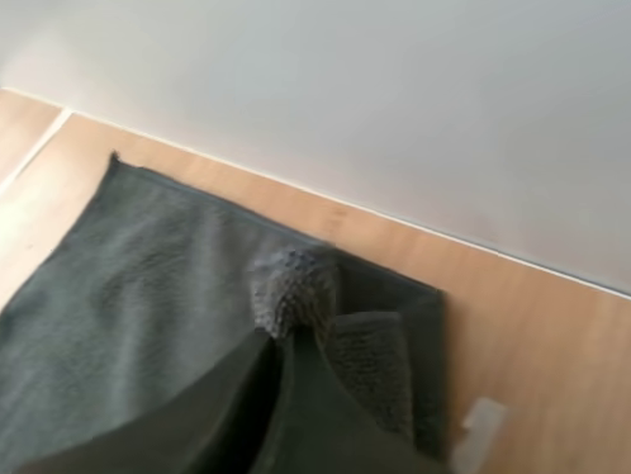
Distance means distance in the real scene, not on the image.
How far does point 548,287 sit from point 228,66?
154 mm

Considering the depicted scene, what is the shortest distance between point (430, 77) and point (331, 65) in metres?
0.034

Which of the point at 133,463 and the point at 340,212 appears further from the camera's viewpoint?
the point at 340,212

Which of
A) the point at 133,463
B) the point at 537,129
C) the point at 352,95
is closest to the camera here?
the point at 133,463

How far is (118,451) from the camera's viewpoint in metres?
0.059

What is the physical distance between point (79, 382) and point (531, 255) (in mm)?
239

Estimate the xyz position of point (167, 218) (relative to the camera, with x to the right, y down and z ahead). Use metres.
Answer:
(-0.094, -0.012, 0.320)

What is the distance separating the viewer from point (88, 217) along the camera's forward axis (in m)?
0.361

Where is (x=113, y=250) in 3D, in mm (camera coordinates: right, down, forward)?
(-130, 8, 324)

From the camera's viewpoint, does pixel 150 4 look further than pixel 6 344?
No

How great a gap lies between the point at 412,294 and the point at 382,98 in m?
0.102

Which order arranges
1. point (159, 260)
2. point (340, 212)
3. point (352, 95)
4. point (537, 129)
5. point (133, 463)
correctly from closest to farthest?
point (133, 463) < point (537, 129) < point (352, 95) < point (340, 212) < point (159, 260)

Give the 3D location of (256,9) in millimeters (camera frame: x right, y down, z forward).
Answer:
(-17, -67, 141)

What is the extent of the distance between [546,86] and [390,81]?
0.149 feet

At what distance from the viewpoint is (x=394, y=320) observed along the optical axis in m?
0.216

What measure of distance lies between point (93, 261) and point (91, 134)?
5.90 inches

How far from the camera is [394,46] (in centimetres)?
12.1

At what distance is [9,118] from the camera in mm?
519

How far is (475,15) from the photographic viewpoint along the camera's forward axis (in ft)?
0.320

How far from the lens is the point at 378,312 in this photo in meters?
0.222

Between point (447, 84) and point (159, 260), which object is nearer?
point (447, 84)

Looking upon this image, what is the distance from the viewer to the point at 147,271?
0.970 ft

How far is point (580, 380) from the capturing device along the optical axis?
0.572ft
